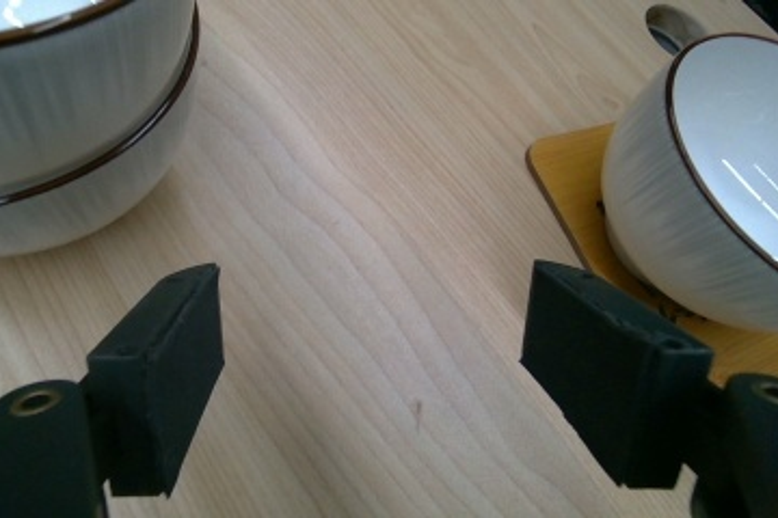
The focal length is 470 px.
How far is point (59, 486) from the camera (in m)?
0.05
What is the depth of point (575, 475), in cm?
17.1
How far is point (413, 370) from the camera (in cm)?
17.2
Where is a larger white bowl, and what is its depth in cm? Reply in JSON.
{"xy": [52, 63], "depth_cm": 7.9}
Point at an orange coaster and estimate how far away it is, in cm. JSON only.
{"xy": [565, 156], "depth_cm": 22.7}
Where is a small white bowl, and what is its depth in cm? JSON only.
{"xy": [699, 180], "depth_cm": 14.6}
